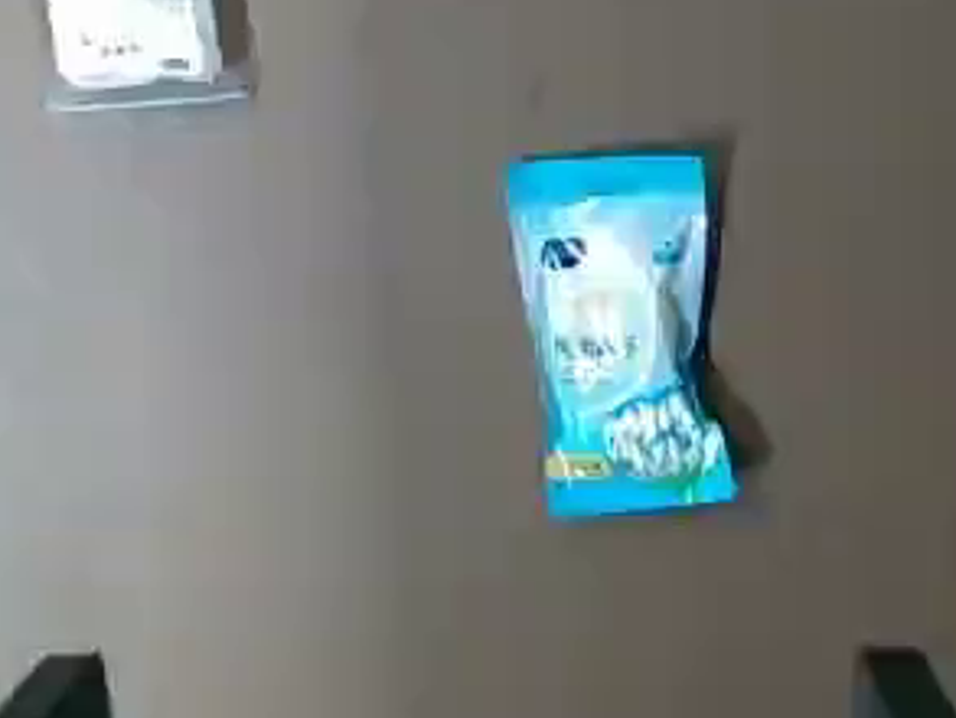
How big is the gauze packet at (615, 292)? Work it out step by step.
Real size ≈ 17.2 cm
Edges: (603, 157), (637, 511)
Apparent size = √((637 - 603)² + (511 - 157)²) = 356 px
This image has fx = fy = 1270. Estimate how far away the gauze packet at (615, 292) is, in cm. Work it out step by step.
Depth = focal length × real size / apparent size = 1270 × 17.2 / 356 = 61.4 cm
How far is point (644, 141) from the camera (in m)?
0.596
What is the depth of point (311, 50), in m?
0.593
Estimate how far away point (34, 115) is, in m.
0.602
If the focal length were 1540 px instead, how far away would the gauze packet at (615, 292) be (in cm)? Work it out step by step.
Depth = focal length × real size / apparent size = 1540 × 17.2 / 356 = 74.4 cm
